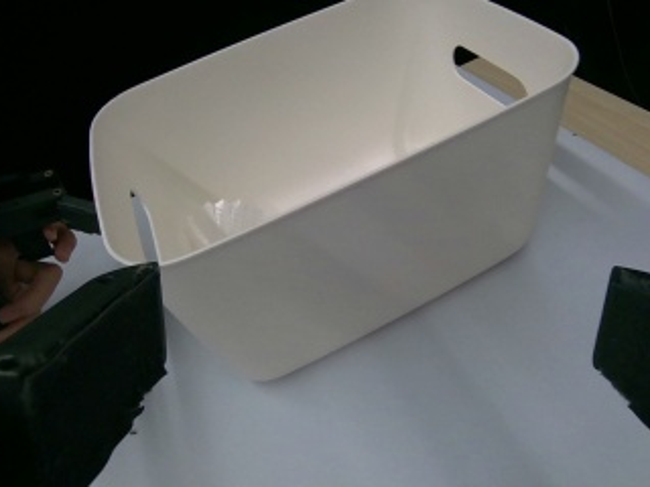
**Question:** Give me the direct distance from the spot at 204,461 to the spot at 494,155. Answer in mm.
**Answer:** roughly 250 mm

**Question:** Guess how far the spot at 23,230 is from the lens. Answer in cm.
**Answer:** roughly 28.1 cm

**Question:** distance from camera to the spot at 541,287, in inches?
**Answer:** roughly 11.8 in

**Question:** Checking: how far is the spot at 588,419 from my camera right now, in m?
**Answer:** roughly 0.242 m

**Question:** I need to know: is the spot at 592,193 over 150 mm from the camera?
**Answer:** yes

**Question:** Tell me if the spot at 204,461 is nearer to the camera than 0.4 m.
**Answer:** yes

